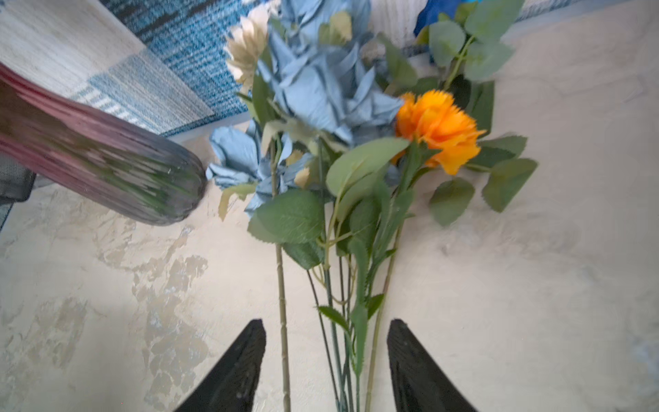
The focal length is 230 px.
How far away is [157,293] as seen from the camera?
0.289 metres

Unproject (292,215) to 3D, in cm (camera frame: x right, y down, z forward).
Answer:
(-2.1, 0.7, 15.0)

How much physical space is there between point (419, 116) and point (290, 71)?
8.5cm

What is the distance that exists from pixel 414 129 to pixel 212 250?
0.250 meters

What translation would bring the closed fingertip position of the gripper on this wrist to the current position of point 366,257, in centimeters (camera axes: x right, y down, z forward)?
(2.6, -1.8, 5.8)

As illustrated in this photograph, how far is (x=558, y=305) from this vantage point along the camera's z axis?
0.509ft

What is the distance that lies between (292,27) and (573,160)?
23.2cm

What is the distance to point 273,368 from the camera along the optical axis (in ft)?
0.686

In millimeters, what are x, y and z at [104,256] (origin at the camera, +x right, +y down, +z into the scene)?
(-336, 74, 351)

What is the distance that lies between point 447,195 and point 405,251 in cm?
5.5

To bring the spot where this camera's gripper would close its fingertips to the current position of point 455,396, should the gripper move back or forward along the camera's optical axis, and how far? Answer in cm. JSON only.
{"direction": "back", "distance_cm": 3.5}

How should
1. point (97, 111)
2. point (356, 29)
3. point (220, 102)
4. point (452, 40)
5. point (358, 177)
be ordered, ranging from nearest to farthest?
point (358, 177) < point (356, 29) < point (452, 40) < point (97, 111) < point (220, 102)

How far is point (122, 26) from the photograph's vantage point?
0.262 m

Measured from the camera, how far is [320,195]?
15.6 centimetres

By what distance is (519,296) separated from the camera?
0.164m

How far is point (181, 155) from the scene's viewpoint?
11.36 inches

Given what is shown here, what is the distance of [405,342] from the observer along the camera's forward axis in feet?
0.260

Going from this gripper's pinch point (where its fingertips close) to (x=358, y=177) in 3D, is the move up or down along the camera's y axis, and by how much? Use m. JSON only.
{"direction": "up", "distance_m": 0.066}

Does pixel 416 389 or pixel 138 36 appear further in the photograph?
pixel 138 36

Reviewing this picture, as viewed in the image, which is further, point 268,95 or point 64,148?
point 64,148

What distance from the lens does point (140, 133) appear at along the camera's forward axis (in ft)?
0.824

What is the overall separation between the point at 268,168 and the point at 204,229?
15.2cm

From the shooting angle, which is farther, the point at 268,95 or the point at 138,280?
the point at 138,280

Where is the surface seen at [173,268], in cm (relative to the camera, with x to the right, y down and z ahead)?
(-19.1, 7.5, 29.1)

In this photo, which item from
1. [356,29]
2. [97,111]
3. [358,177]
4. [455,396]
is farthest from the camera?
[97,111]

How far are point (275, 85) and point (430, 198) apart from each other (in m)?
0.150

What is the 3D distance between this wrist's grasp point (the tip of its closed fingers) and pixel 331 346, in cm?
12.0
